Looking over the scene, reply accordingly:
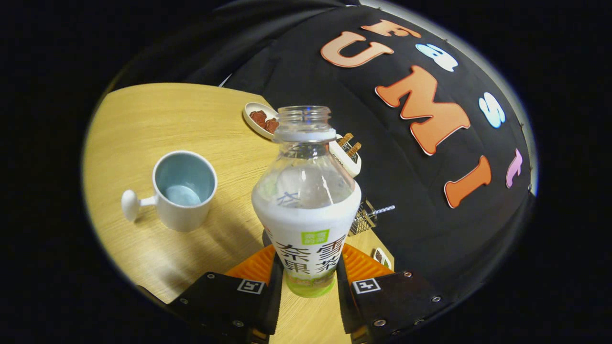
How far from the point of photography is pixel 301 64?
541 mm

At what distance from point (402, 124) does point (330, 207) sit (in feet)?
1.866

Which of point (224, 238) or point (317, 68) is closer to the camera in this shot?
point (224, 238)

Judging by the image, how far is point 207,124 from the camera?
1.093ft

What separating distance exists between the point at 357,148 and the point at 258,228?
13.82 inches

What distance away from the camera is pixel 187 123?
0.280m

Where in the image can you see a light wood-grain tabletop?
(158, 119)

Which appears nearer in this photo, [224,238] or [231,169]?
[224,238]

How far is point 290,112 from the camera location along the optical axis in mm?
68

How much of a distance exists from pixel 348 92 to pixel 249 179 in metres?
0.518

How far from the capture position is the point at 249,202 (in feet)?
0.899

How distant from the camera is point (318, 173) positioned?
0.240 feet

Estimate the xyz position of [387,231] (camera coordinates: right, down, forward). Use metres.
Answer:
(0.345, 0.276, 0.613)

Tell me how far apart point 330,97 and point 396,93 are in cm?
26.4

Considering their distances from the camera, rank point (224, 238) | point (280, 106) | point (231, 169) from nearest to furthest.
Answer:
point (224, 238)
point (231, 169)
point (280, 106)

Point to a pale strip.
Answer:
(483, 62)

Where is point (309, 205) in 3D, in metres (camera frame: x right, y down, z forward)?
(-0.001, 0.013, 0.066)

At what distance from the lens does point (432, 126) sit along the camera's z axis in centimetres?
41.8

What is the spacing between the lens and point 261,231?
0.810ft
